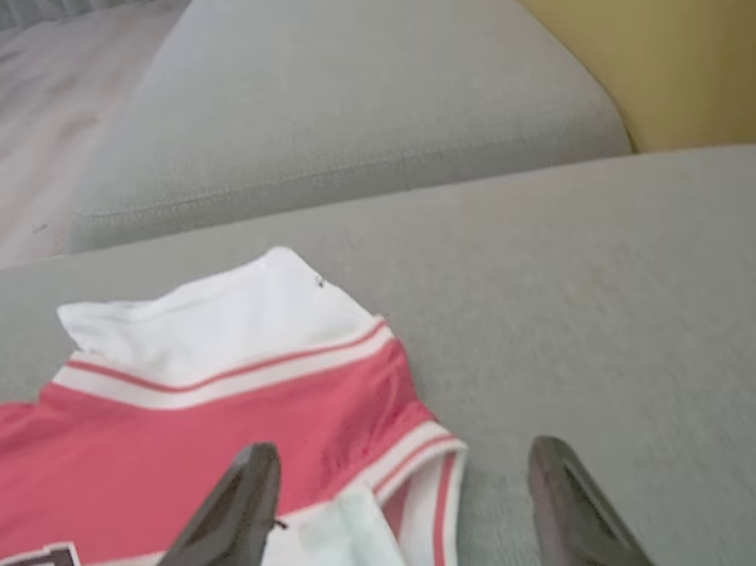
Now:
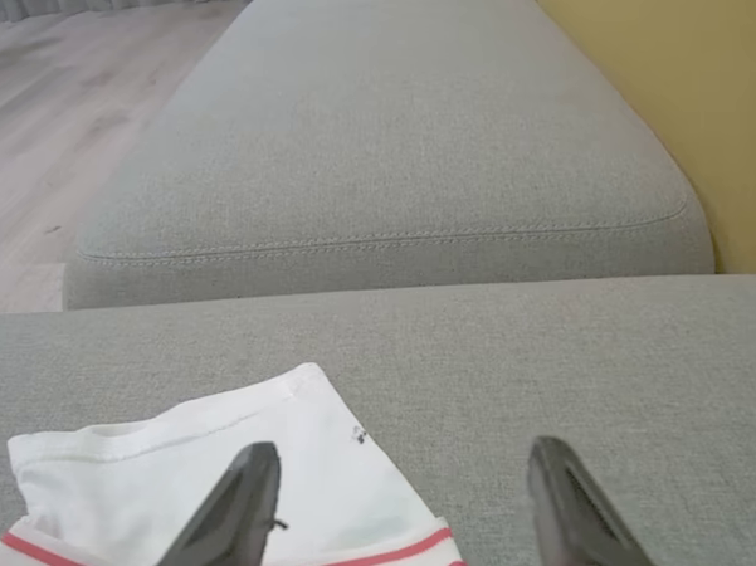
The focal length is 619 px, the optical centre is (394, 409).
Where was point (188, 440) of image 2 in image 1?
[191, 305]
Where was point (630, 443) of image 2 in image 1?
[528, 266]
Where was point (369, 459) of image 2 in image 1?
[328, 294]
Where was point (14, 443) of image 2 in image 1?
[62, 310]
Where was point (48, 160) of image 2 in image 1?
[26, 166]
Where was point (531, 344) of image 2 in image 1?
[456, 216]
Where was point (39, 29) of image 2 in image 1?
out of view
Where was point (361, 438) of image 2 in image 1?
[321, 283]
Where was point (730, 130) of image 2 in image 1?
[632, 40]
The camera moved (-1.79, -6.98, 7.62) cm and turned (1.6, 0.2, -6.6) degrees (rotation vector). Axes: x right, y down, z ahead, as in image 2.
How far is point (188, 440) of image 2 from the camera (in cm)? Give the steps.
In image 1: (191, 305)
Lens distortion: small
Corrected for the turn = (191, 305) rotated by (-1.6, -0.2, 6.6) degrees = (202, 300)
Disparity in y = 300 - 440 = -140 px
Pixels from centre = 300 - 409 = -109 px
Depth = (focal length × move down - pixels from centre × move ahead) / disparity = (619 × (-6.98) - (-109) × 7.62) / (-140) = (-4320.62 - (-830.58)) / (-140) = -3490.04 / (-140) = 24.9 cm
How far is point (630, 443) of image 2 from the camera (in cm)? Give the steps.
In image 1: (528, 266)
Lens distortion: small
Corrected for the turn = (528, 266) rotated by (-1.6, -0.2, 6.6) degrees = (539, 300)
Disparity in y = 300 - 443 = -143 px
Pixels from centre = 300 - 409 = -109 px
Depth = (focal length × move down - pixels from centre × move ahead) / disparity = (619 × (-6.98) - (-109) × 7.62) / (-143) = (-4320.62 - (-830.58)) / (-143) = -3490.04 / (-143) = 24.4 cm
